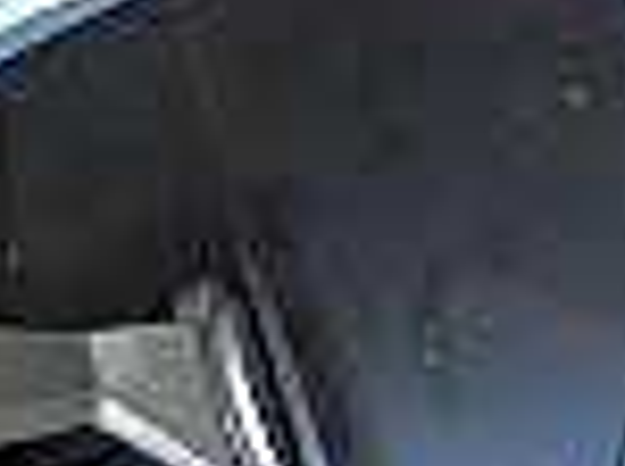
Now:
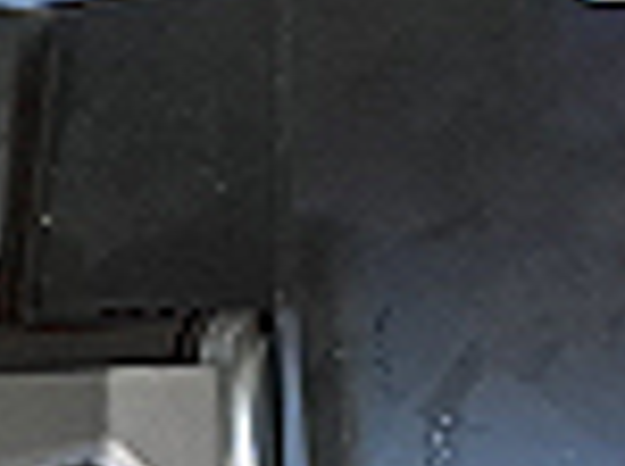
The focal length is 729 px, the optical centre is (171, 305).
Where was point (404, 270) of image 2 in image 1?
[352, 206]
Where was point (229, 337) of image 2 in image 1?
[202, 301]
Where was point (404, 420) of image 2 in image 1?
[391, 343]
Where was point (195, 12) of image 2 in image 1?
[102, 38]
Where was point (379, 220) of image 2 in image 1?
[316, 168]
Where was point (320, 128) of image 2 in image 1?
[240, 102]
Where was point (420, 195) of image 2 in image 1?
[348, 135]
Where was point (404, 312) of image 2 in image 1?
[362, 244]
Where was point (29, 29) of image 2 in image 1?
out of view
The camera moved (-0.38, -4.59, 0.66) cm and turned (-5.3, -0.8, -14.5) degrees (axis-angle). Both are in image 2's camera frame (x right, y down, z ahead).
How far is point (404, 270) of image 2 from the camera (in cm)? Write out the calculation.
In image 1: (352, 206)
Lens distortion: small
With the camera's turn undone = (352, 206) rotated by (5.3, 0.8, 14.5) degrees = (393, 188)
Parallax in y = 188 − 270 = -82 px
Pixels from centre = 188 − 305 = -117 px
Depth = (focal length × move down − pixels from centre × move ahead) / parallax = (729 × (-4.59) − (-117) × 0.66) / (-82) = (-3346.11 − (-77.22)) / (-82) = -3268.89 / (-82) = 39.9 cm
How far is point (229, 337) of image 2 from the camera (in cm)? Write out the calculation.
In image 1: (202, 301)
Lens distortion: small
With the camera's turn undone = (202, 301) rotated by (5.3, 0.8, 14.5) degrees = (221, 243)
Parallax in y = 243 − 337 = -94 px
Pixels from centre = 243 − 305 = -62 px
Depth = (focal length × move down − pixels from centre × move ahead) / parallax = (729 × (-4.59) − (-62) × 0.66) / (-94) = (-3346.11 − (-40.92)) / (-94) = -3305.19 / (-94) = 35.2 cm
